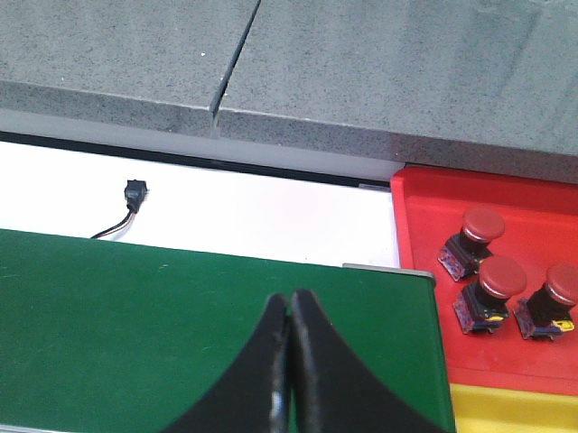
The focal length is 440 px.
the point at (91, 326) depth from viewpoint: 32 cm
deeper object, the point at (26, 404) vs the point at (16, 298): The point at (16, 298)
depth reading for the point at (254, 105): 48 cm
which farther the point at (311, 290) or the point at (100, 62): The point at (100, 62)
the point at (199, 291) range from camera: 35 cm
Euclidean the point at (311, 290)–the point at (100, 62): 37 cm
